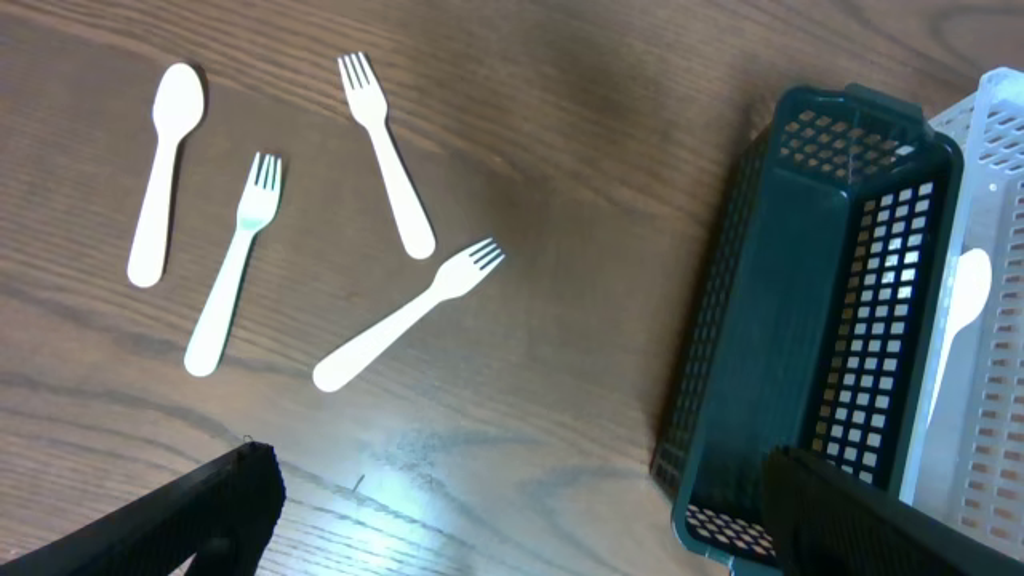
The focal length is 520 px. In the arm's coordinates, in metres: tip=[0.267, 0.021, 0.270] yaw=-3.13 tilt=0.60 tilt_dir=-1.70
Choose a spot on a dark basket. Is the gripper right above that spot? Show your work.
Dark basket: at (816, 304)
Spot straight below the gripper: (474, 390)
Offset right in the picture ≈ 0.263 m
Offset up in the picture ≈ 0.068 m
Picture right, in the arm's axes = (cos(yaw), sin(yaw)) = (cos(-3.13), sin(-3.13)) = (-1.000, -0.012)
Picture up, in the arm's axes = (-sin(yaw), cos(yaw)) = (0.012, -1.000)
Move = offset right × picture right + offset up × picture up = 0.263 × (-1.000, -0.012) + 0.068 × (0.012, -1.000) = (-0.262, -0.071) m
Goal = tip + move = (0.267, 0.021) + (-0.262, -0.071) = (0.005, -0.050) m
Length of the move = √((-0.262)² + (-0.071)²) = 0.271 m
Lined up (within 0.02 m)? 0.271 ≥ 0.02, so no
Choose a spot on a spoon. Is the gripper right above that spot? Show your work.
Spoon: at (165, 173)
Spot straight below the gripper: (474, 390)
Offset right in the picture ≈ -0.224 m
Offset up in the picture ≈ 0.151 m
Picture right, in the arm's axes = (cos(yaw), sin(yaw)) = (cos(-3.13), sin(-3.13)) = (-1.000, -0.012)
Picture up, in the arm's axes = (-sin(yaw), cos(yaw)) = (0.012, -1.000)
Move = offset right × picture right + offset up × picture up = -0.224 × (-1.000, -0.012) + 0.151 × (0.012, -1.000) = (0.226, -0.148) m
Goal = tip + move = (0.267, 0.021) + (0.226, -0.148) = (0.493, -0.127) m
Length of the move = √(0.226² + (-0.148)²) = 0.270 m
Lined up (within 0.02 m)? 0.270 ≥ 0.02, so no
